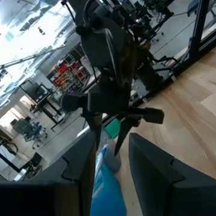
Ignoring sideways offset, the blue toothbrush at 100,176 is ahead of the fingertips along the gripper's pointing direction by 20.2 cm.
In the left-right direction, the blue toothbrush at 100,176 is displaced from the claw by 0.5 cm to the left.
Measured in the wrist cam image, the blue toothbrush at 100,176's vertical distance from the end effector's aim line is 18.6 cm down.
